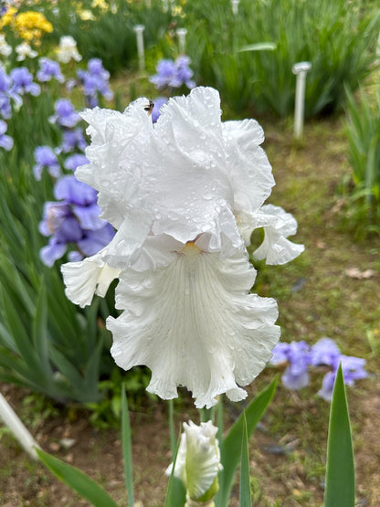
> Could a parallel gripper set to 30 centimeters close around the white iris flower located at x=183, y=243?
yes
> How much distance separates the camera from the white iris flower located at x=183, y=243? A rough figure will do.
That's 37 centimeters.
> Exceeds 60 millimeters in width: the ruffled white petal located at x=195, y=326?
yes
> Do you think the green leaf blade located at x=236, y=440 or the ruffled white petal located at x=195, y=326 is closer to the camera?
Looks like the ruffled white petal.
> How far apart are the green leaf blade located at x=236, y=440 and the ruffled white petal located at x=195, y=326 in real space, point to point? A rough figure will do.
Roughly 15 centimeters.
